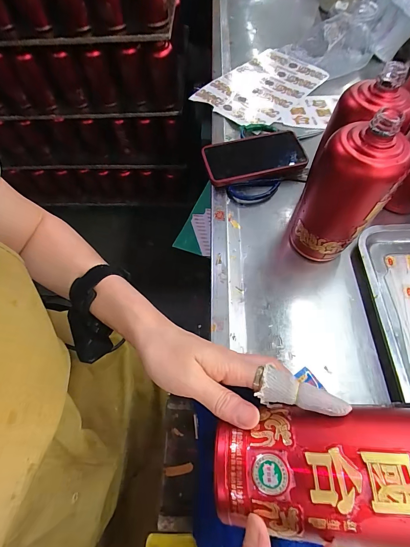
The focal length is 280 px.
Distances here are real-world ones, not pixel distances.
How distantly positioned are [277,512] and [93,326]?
23.1 cm

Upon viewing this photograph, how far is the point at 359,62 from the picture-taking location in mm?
708

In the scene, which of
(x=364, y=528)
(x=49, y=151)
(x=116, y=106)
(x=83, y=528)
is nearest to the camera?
(x=364, y=528)

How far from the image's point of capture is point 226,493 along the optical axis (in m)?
0.20

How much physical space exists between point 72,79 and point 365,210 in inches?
37.12

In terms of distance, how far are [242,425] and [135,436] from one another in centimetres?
27.2

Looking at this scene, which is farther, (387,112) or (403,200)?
(403,200)

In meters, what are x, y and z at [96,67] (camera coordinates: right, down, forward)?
(-0.317, -0.601, 0.810)

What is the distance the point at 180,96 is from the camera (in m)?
0.90

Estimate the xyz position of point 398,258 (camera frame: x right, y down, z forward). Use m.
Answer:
(0.276, -0.021, 0.396)

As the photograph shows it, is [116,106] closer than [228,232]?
No

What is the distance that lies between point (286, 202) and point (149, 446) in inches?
16.65

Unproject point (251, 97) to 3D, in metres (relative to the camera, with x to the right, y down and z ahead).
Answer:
(0.101, -0.385, 0.609)

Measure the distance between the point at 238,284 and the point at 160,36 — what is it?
0.76 meters

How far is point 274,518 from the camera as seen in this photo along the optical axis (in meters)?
0.18

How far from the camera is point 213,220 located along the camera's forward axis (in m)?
0.43

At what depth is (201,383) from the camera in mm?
214

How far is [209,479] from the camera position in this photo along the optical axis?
25.1cm

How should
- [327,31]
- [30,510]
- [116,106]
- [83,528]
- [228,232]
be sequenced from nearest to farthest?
[30,510]
[83,528]
[228,232]
[327,31]
[116,106]

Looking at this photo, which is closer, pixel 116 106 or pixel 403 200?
pixel 403 200

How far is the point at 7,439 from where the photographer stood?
16.5cm

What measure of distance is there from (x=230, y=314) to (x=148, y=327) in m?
0.14

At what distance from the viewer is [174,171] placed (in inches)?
44.44
